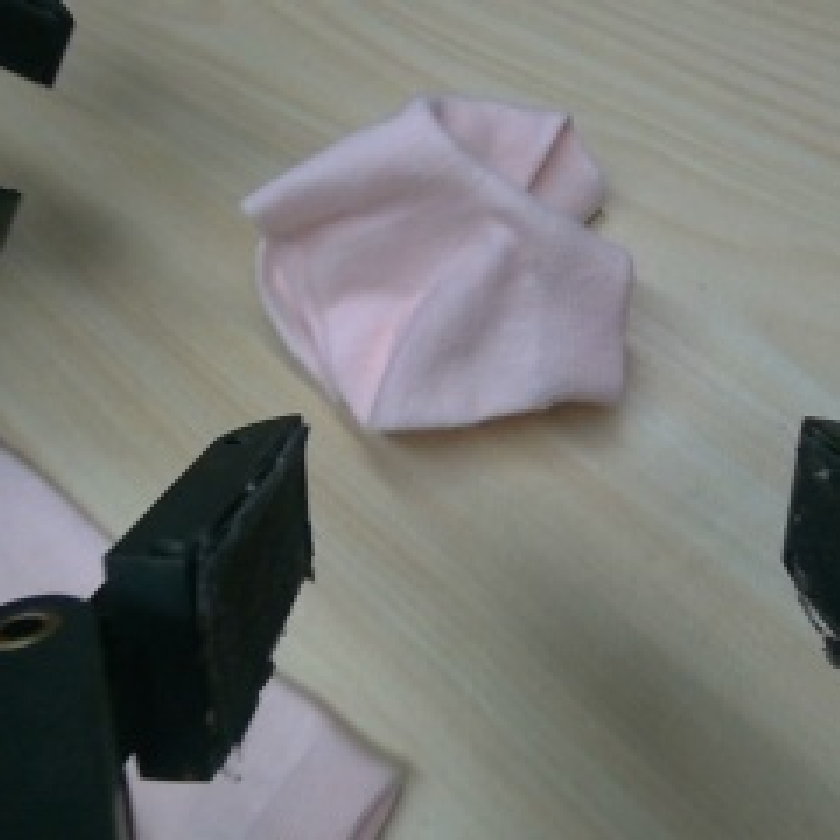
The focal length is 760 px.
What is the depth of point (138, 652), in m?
0.07
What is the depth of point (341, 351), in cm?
17.5
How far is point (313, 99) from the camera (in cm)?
22.5
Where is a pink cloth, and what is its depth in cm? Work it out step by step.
Location: (442, 285)
Endpoints: (417, 99), (466, 425)
Apparent span = √((466 − 417)² + (425 − 99)²) = 330 px
Physical span ≈ 6.9 cm
Distance = focal length × physical span ÷ apparent span = 760 × 6.9 ÷ 330 = 15.9 cm
